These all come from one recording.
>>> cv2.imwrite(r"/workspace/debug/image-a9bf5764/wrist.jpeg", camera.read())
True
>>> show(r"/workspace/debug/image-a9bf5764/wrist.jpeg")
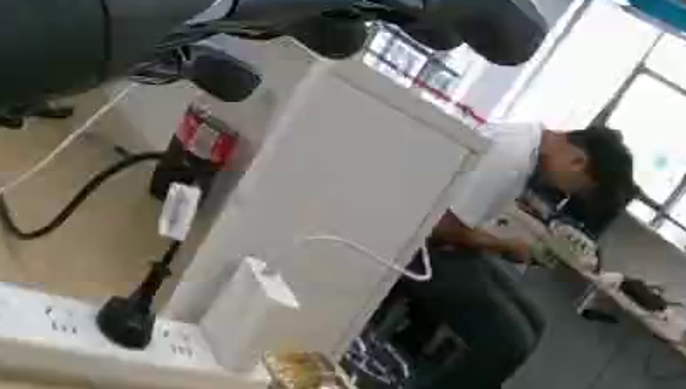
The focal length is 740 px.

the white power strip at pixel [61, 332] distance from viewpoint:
41.4 cm.
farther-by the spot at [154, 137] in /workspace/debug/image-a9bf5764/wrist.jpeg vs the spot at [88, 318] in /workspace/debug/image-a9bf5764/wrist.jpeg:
42.8 cm.
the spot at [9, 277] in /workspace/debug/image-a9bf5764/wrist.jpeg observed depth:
46.2 cm.
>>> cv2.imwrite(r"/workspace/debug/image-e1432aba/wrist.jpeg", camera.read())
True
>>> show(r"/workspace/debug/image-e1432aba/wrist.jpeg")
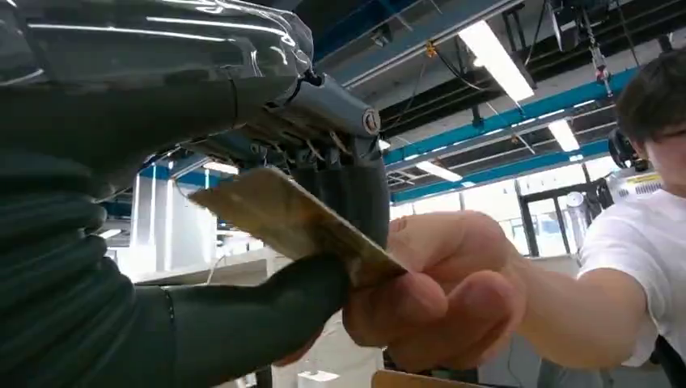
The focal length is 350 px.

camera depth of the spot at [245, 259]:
50.8 cm.
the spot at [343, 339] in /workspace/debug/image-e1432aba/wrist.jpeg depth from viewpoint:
48.6 cm.
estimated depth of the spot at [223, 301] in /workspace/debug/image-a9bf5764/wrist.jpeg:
52.9 cm.
